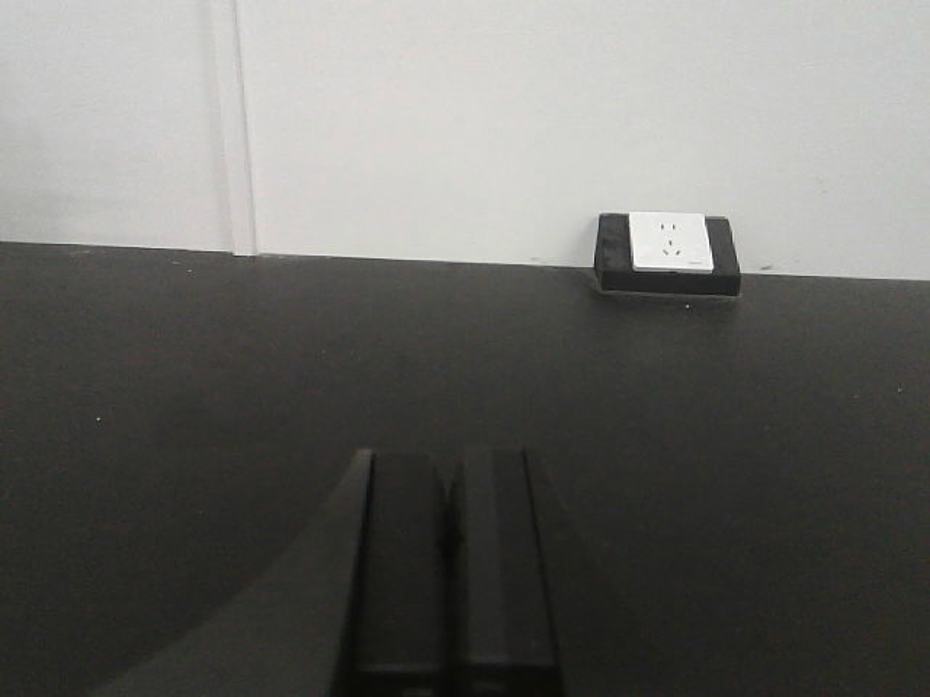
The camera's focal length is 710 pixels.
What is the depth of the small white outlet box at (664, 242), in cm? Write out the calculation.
Real size ≈ 8.4 cm
Edges: (631, 242), (708, 242)
Size in pixels = 708 − 631 = 77 px
Distance from the camera = focal length × real size ÷ size in pixels = 710 × 8.4 ÷ 77 = 77.5 cm
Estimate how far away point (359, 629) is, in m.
0.078
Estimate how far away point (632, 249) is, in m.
0.788
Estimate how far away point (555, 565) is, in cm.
8.7
